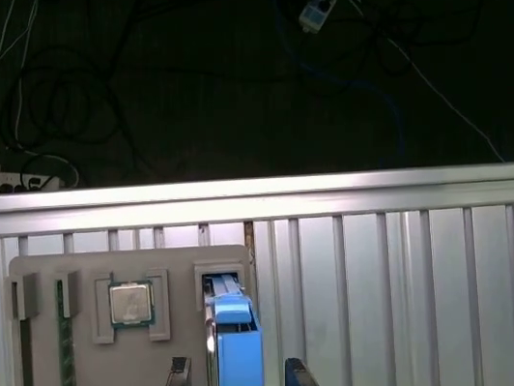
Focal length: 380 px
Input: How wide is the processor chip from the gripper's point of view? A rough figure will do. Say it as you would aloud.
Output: Three centimetres
